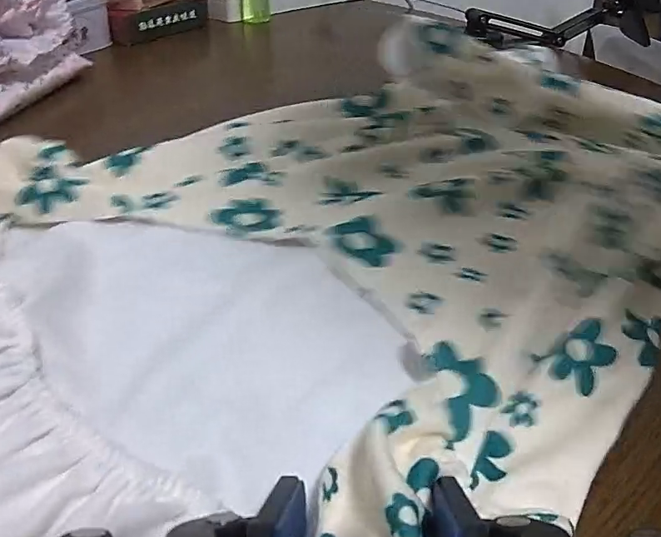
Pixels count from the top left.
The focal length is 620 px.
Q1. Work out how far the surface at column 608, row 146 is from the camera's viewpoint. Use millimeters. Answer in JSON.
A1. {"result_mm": 340}

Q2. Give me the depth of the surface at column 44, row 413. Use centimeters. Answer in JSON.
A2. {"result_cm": 17.7}

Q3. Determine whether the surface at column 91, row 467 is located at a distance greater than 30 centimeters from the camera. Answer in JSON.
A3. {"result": false}

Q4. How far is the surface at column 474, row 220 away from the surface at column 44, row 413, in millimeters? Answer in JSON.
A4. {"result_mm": 195}

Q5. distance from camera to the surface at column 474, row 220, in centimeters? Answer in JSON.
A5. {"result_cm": 27.5}

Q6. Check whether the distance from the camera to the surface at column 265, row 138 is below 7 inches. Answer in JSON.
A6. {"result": false}

